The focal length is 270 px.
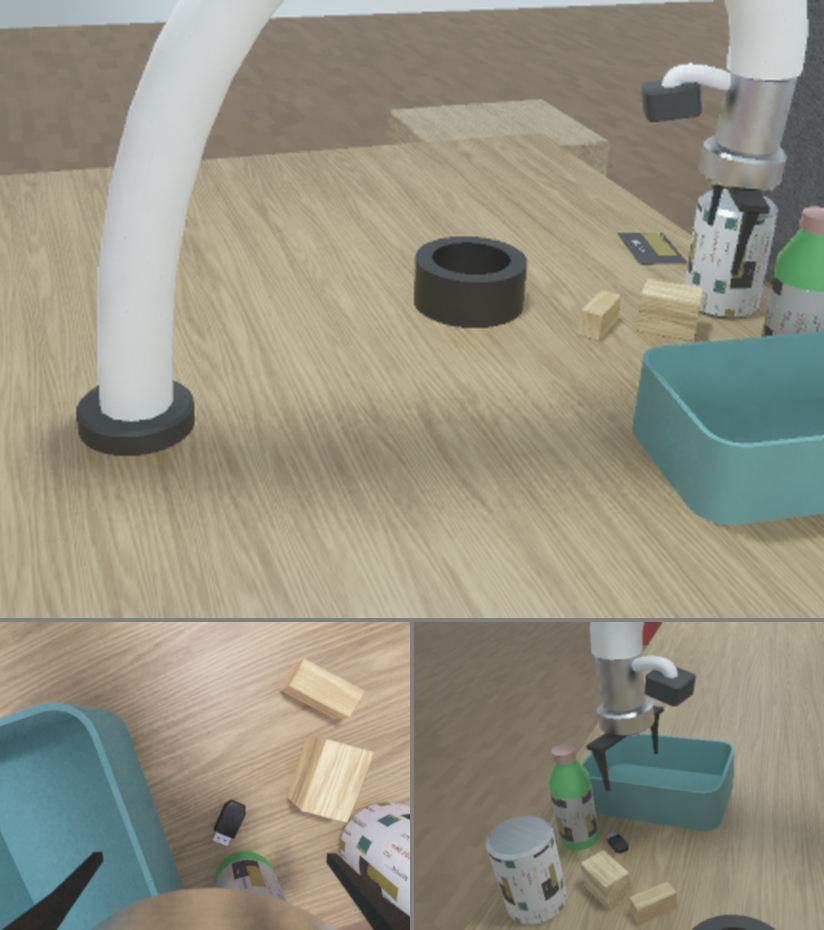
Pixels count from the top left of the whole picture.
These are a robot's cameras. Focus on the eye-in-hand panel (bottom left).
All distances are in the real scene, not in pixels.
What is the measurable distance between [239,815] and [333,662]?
5.66 inches

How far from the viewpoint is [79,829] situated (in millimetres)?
244

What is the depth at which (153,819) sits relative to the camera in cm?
22.5

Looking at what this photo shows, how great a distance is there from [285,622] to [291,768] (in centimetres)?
11.6

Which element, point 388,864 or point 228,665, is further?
point 228,665

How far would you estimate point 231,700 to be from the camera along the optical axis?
0.738 ft

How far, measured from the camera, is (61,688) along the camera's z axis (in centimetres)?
22.4

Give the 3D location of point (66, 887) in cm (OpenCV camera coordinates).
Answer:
(-4.8, 3.8, 9.4)

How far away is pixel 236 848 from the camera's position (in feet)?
0.818

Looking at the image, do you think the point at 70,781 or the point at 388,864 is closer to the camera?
the point at 388,864

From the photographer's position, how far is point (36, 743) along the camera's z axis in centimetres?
23.0

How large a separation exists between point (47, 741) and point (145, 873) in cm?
14.0

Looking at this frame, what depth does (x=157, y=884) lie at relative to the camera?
7.50 inches

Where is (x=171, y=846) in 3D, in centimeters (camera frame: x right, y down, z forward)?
(-3.1, 6.4, 24.9)

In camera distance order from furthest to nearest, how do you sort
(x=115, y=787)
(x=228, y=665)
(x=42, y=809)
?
(x=42, y=809) → (x=228, y=665) → (x=115, y=787)

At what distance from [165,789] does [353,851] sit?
6.39 inches

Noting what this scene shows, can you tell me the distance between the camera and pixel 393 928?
0.074 meters
